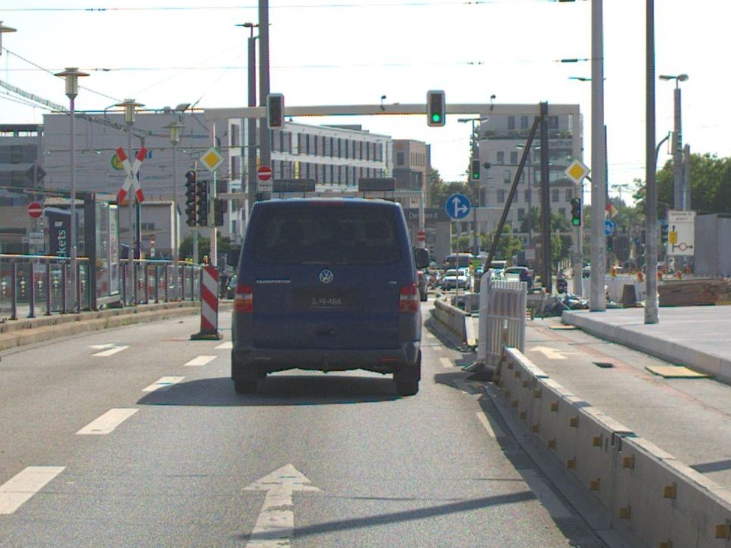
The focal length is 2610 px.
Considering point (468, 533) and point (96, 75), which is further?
point (96, 75)

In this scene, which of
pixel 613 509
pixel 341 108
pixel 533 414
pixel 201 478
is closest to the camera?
pixel 613 509

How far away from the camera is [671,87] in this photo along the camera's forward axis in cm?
4616

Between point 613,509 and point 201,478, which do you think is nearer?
point 613,509

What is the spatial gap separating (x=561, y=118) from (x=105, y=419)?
55052 mm

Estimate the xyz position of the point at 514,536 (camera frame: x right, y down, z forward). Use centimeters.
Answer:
(77, 135, 1356)

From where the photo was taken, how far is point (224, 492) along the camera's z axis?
1569 centimetres

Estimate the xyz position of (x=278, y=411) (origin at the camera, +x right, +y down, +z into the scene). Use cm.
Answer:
(-76, 121, 2293)

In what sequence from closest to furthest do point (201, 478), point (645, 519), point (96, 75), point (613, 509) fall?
1. point (645, 519)
2. point (613, 509)
3. point (201, 478)
4. point (96, 75)

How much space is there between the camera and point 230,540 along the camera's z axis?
13.2 m

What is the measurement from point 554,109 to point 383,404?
171ft

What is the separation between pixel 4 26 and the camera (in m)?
39.3

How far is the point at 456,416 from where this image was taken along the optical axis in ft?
74.4

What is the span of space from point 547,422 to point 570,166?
56207 millimetres

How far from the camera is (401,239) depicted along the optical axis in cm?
2476

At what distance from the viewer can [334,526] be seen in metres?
13.9

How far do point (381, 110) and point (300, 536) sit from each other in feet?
207

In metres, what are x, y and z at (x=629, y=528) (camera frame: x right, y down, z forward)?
(1.35, 1.30, 13.40)

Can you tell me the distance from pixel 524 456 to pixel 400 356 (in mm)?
6194

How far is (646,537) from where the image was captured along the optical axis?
42.1 feet

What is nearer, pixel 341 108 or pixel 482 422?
pixel 482 422

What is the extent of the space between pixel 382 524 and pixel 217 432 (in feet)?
21.1

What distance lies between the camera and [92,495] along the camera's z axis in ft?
50.6
